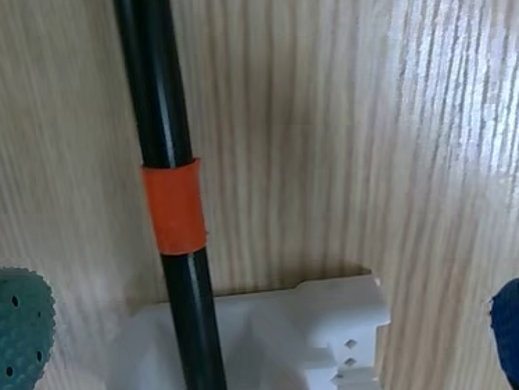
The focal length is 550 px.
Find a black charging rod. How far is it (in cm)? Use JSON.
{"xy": [169, 128], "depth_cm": 11.7}
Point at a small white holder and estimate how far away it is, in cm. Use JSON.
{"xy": [319, 350], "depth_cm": 16.1}
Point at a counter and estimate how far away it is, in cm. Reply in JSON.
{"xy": [480, 114], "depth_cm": 15.7}
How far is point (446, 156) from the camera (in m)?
0.163
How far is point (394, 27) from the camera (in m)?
0.140
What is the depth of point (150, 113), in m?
0.115
